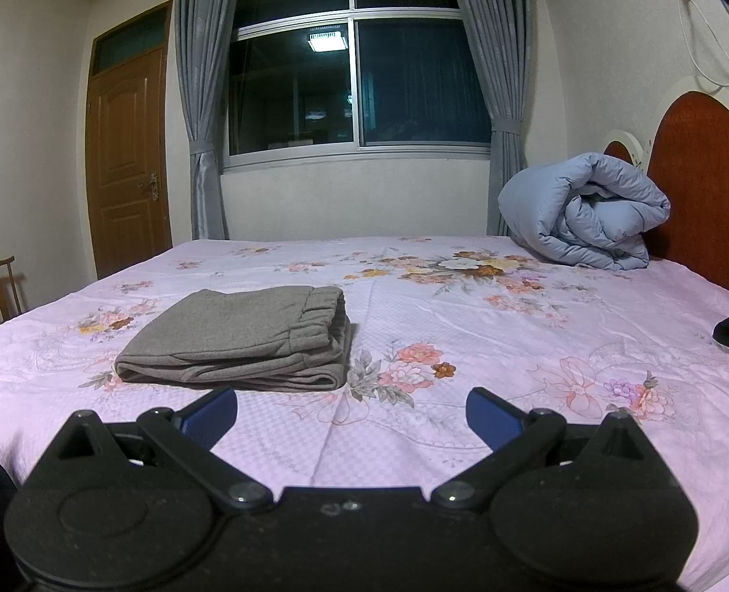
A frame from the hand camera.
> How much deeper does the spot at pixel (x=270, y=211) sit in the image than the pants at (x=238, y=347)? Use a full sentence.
The front-to-back separation from the pants at (x=238, y=347) back to the spot at pixel (x=270, y=211) is 5.1 ft.
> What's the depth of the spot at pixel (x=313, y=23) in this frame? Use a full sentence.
The camera sees the spot at pixel (x=313, y=23) at a depth of 5.3 ft.
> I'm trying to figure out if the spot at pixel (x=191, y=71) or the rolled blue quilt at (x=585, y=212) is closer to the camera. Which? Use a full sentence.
Between the spot at pixel (x=191, y=71) and the rolled blue quilt at (x=585, y=212), the one more in the foreground is the rolled blue quilt at (x=585, y=212).
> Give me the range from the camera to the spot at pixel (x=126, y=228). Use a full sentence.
The spot at pixel (x=126, y=228) sits 6.6 ft from the camera.
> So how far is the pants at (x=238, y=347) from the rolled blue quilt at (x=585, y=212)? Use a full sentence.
The distance separating the pants at (x=238, y=347) and the rolled blue quilt at (x=585, y=212) is roughly 3.1 ft.
